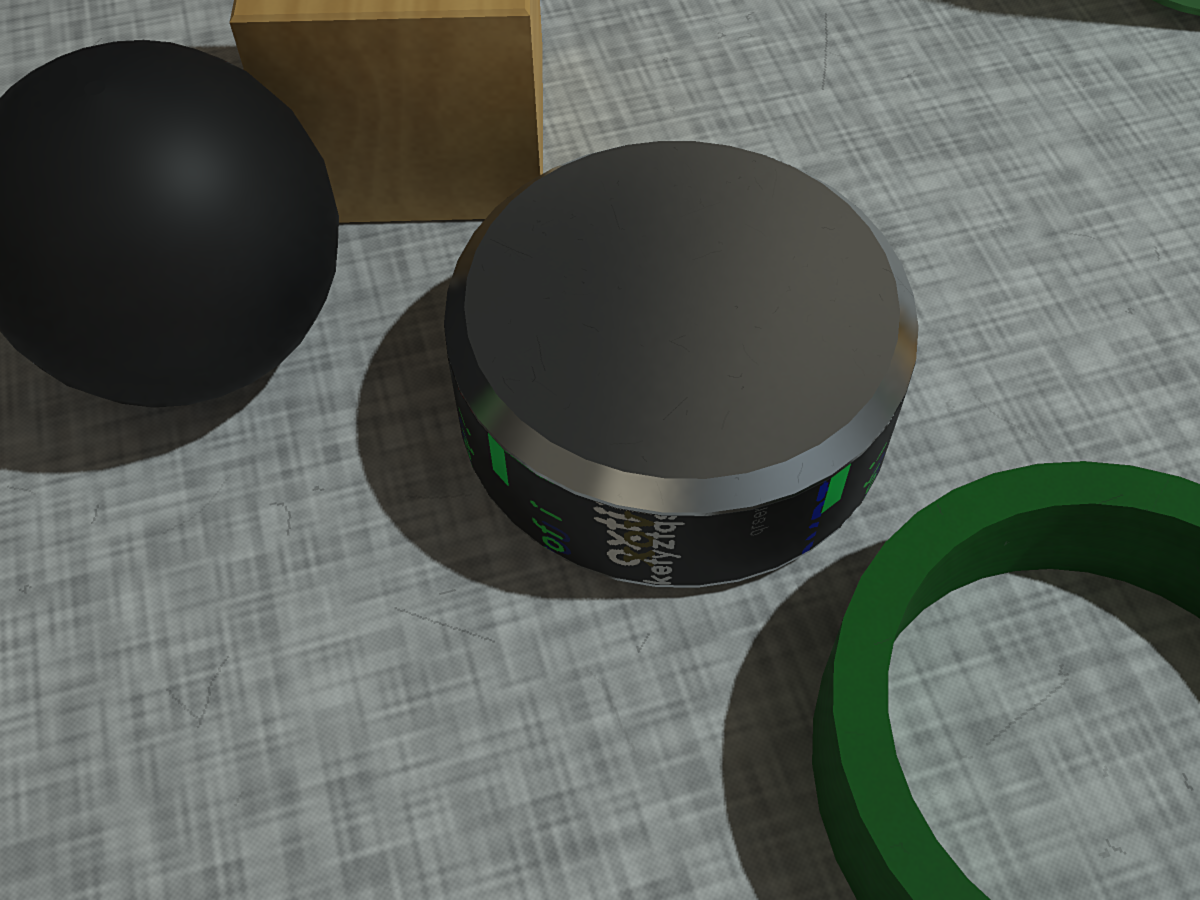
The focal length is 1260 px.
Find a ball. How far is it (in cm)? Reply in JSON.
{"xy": [158, 224], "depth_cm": 20.4}
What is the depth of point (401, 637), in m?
0.226
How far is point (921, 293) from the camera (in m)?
0.268
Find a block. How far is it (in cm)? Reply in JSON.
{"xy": [407, 97], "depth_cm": 25.0}
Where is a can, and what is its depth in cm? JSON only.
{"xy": [678, 360], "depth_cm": 21.5}
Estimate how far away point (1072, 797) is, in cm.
21.0
